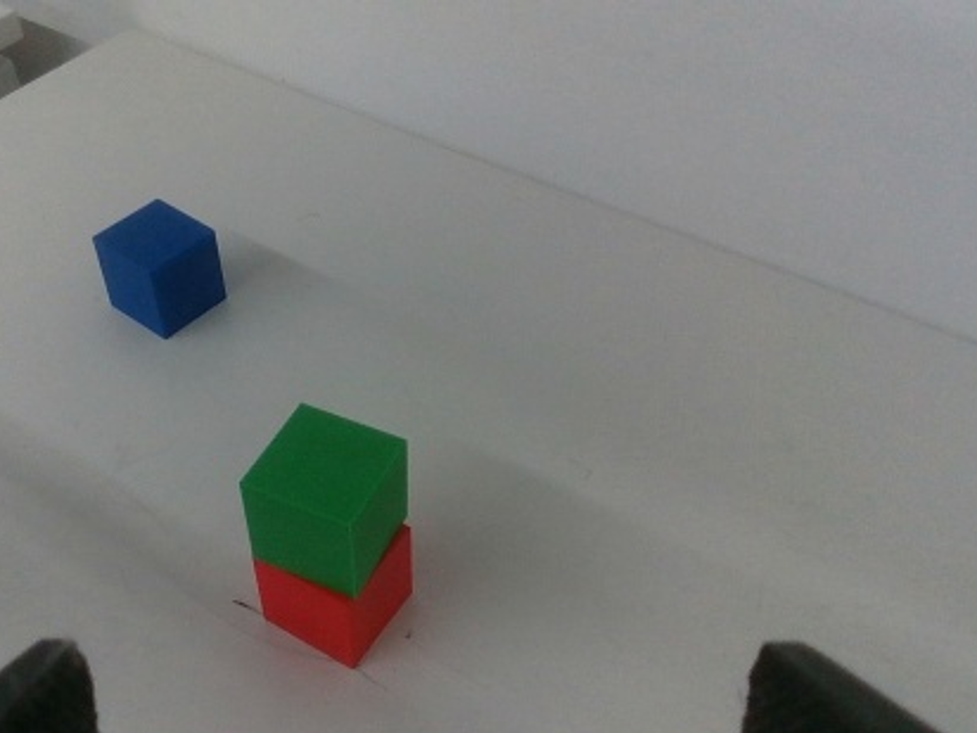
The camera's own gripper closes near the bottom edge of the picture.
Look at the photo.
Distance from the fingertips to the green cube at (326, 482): 30 cm.
